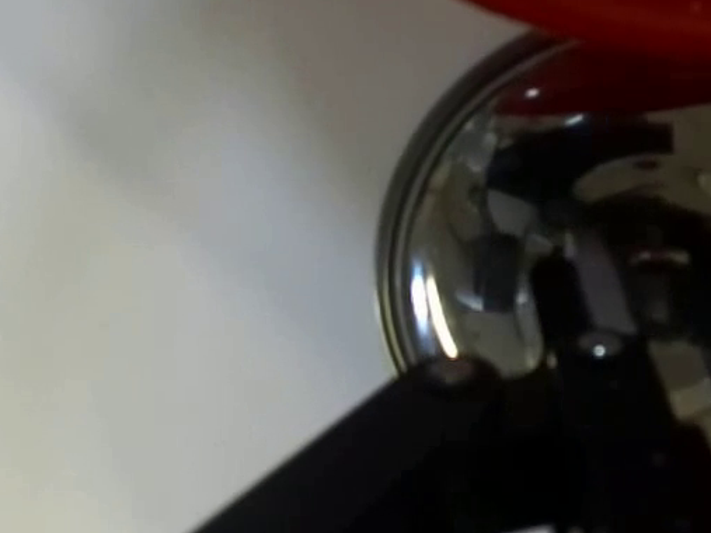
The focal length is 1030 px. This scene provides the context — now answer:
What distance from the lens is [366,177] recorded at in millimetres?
185

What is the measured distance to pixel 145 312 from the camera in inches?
7.63

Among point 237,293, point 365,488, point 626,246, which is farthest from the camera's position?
point 237,293

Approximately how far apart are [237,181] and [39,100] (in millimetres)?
37

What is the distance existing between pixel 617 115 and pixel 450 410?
0.260 ft

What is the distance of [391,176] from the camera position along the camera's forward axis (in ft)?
0.602

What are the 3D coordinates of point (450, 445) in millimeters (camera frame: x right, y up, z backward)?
(10, -19, -113)

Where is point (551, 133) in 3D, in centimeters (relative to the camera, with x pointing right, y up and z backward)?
(3.4, 2.3, -17.5)

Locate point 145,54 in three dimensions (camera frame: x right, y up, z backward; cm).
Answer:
(-3.7, 3.8, -18.4)

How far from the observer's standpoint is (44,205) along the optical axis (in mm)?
191

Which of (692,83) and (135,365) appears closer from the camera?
(692,83)

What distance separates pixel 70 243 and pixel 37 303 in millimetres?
13

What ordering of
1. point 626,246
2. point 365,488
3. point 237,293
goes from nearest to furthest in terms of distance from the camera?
point 365,488
point 626,246
point 237,293

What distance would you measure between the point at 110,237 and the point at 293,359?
0.040 m

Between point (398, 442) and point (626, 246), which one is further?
point (626, 246)

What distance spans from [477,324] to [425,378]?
0.207 feet

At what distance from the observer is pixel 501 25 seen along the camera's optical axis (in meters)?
0.177

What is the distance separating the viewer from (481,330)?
0.183 metres

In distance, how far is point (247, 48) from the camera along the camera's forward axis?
182 millimetres

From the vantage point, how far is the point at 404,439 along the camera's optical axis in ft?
0.367

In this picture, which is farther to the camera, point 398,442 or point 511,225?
point 511,225

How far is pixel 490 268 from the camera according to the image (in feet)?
0.593

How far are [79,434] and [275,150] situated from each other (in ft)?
0.212
